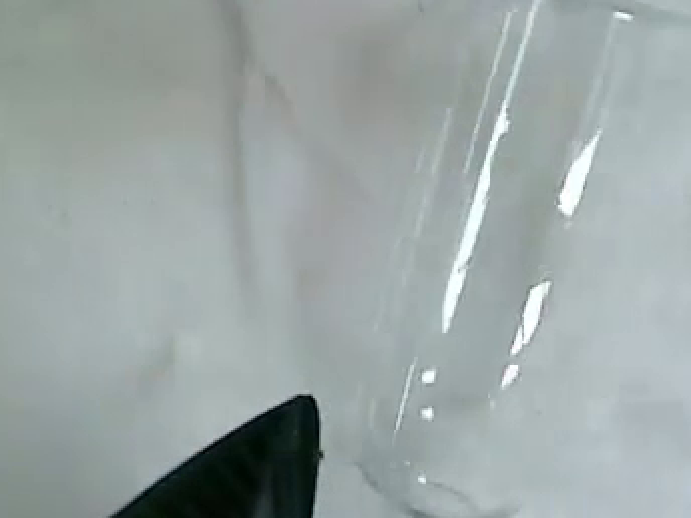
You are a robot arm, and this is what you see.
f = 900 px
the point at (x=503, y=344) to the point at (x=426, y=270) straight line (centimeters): 2.3
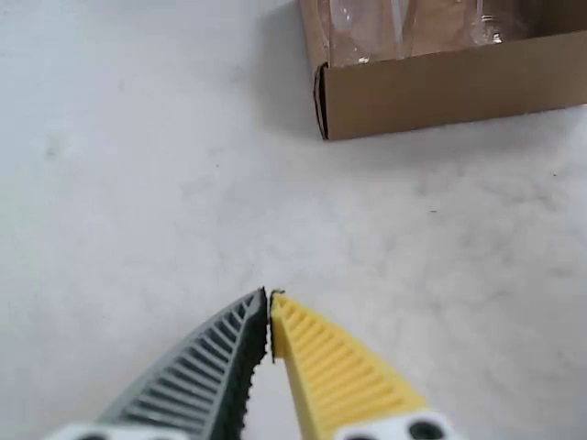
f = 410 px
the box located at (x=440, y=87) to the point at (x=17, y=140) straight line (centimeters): 26.6
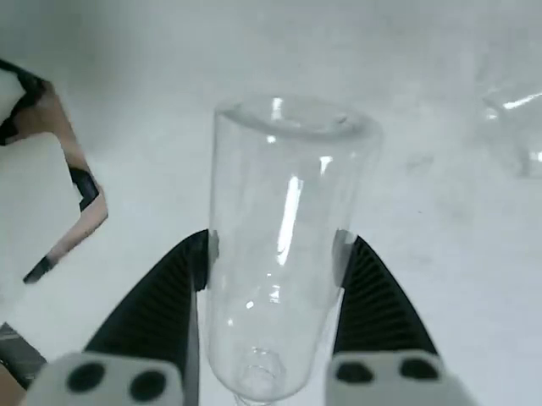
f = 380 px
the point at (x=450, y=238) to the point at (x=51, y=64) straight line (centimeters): 21.3
